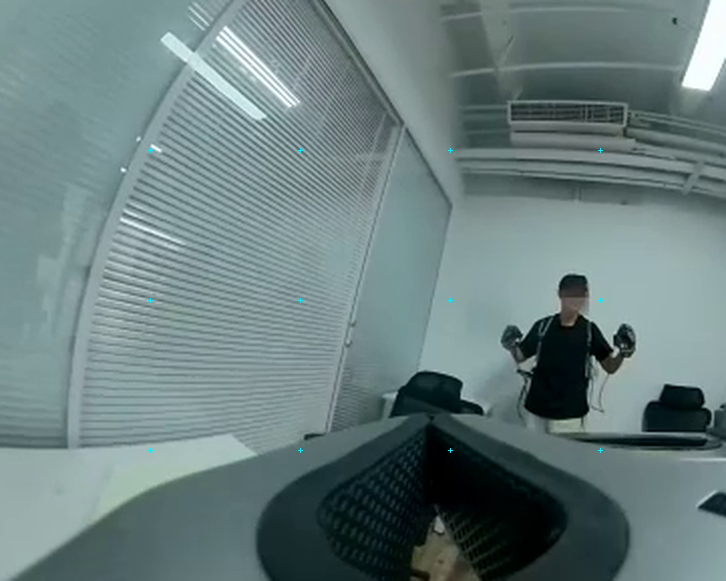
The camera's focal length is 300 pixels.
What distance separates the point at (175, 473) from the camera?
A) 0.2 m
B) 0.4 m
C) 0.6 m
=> C)
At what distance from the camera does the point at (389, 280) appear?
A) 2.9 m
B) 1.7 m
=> B)
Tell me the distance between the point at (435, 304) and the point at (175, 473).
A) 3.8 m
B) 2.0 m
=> B)
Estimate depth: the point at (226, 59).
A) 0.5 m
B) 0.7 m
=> B)
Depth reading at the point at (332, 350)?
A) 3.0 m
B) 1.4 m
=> B)
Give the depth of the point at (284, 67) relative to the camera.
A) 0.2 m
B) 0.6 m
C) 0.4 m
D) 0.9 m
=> D)
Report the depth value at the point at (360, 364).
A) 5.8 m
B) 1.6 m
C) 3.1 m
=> B)
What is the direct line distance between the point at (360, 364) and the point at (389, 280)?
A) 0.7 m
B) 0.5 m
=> B)
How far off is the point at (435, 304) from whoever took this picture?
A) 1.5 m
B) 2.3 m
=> B)
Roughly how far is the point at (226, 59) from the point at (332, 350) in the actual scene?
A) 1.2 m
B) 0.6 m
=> A)
